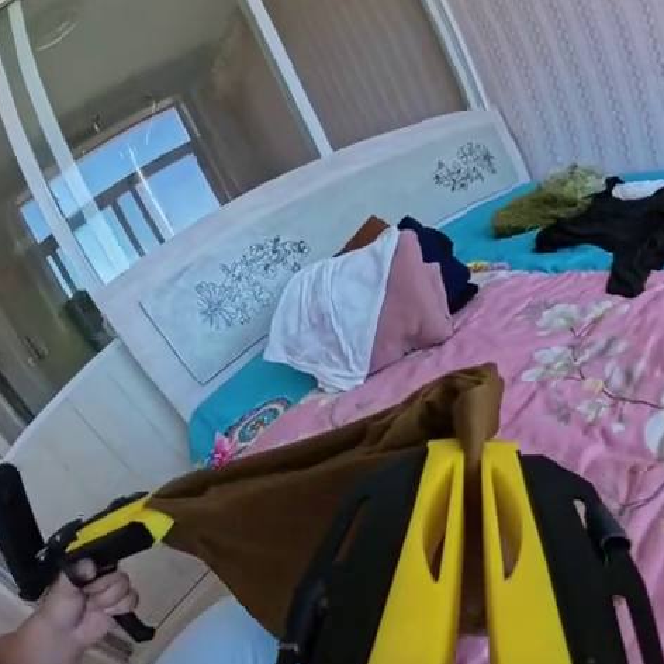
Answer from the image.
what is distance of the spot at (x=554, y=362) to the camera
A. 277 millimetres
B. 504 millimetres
B
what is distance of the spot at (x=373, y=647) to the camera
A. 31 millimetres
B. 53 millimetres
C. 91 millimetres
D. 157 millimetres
B
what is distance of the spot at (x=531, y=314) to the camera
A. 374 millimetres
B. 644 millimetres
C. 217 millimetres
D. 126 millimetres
B
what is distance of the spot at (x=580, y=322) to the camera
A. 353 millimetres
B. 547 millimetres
B
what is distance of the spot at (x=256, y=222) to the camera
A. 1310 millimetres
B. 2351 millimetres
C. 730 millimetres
A
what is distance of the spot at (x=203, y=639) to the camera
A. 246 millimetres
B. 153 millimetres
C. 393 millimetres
C
